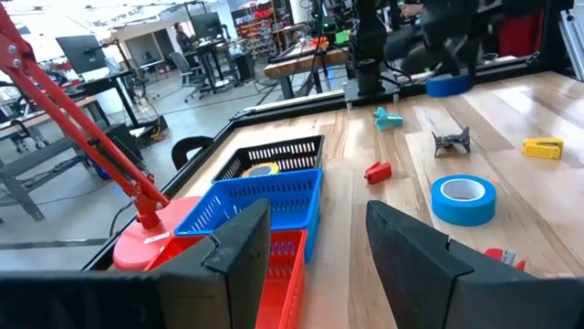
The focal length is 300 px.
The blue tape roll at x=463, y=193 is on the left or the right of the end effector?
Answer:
From what I can see, right.
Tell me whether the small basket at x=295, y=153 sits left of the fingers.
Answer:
yes
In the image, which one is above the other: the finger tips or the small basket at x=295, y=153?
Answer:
In the image, the small basket at x=295, y=153 is above the finger tips.
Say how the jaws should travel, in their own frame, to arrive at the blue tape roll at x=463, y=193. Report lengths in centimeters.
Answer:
Move the gripper 17.8 cm to the right, 8.4 cm down and 20.4 cm forward.
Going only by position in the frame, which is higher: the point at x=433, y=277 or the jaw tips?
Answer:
In the frame, the jaw tips appear higher than the point at x=433, y=277.
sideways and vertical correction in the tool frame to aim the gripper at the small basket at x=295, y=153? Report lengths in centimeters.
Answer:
To center the small basket at x=295, y=153 on the tool axis, the gripper moves 1.0 cm to the left and 9.0 cm down.
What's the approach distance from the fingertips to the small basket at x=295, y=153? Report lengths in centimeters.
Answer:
About 37.0 cm, forward only.
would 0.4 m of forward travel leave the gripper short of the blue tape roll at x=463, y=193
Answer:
no
